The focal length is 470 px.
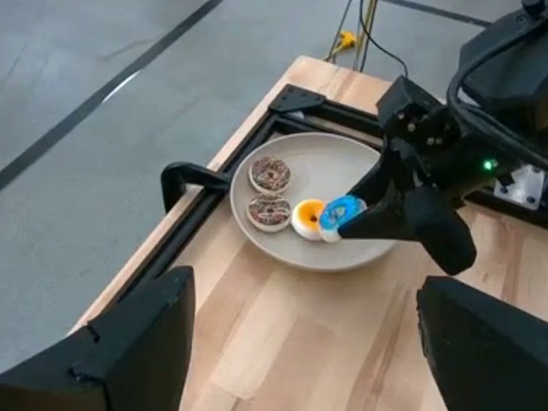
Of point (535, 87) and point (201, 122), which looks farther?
point (201, 122)

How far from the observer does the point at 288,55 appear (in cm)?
227.6

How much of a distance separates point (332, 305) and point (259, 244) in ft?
0.310

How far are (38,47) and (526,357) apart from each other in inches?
101.64

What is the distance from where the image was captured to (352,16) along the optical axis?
2.543m

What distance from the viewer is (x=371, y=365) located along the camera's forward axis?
428 millimetres

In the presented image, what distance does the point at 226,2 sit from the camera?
2593 mm

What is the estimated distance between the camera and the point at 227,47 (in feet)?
7.556

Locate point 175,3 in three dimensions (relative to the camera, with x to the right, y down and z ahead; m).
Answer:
(-0.542, -1.105, 2.563)

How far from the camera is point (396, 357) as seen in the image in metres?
0.433

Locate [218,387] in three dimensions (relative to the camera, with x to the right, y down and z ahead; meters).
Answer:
(-0.049, 0.159, 0.410)

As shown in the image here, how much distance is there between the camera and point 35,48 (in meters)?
2.233

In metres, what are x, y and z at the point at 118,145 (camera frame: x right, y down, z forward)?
(-0.603, -0.231, 1.816)

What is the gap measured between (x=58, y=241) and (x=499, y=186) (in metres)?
1.368

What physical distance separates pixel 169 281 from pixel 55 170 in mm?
1811

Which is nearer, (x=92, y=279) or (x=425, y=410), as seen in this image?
(x=425, y=410)

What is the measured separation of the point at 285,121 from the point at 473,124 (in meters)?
0.339

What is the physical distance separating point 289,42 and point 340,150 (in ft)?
6.287

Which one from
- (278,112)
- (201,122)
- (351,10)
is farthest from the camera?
(351,10)

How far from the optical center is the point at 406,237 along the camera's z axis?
1.302 feet

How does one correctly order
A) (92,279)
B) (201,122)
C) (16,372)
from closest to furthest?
(16,372) < (92,279) < (201,122)

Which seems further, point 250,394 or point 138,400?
point 250,394

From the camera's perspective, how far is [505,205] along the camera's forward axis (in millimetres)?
544
